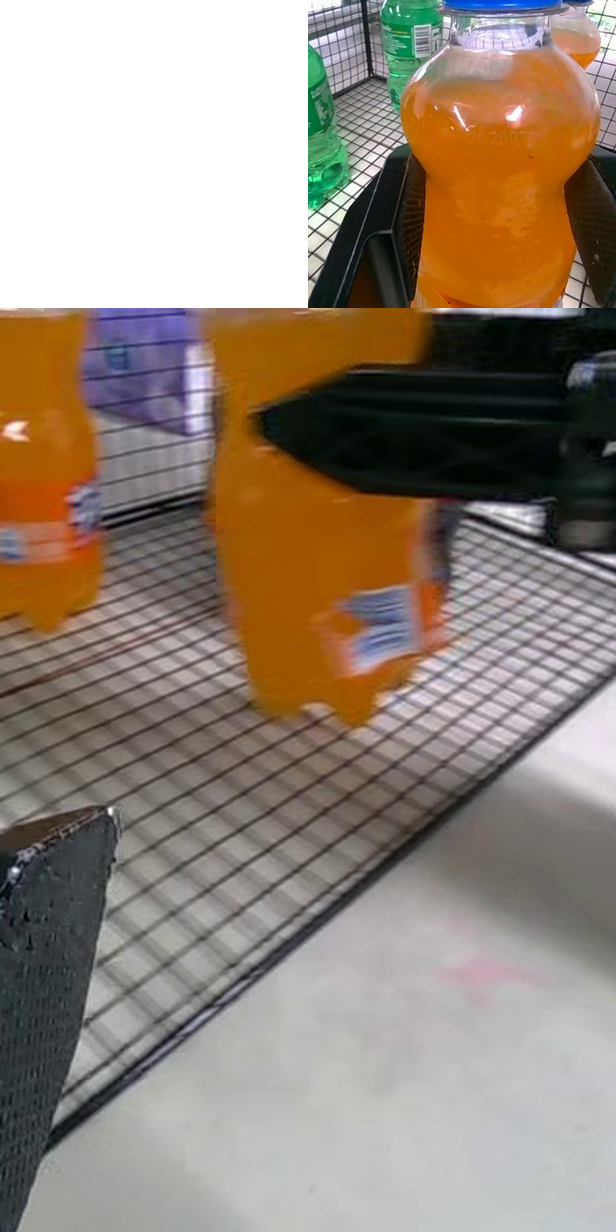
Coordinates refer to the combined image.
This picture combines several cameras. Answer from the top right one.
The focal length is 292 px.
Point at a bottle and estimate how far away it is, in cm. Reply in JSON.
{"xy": [498, 176], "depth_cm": 7.2}
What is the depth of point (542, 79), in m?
0.070
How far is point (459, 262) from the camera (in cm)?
9.3
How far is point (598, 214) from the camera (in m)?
0.069
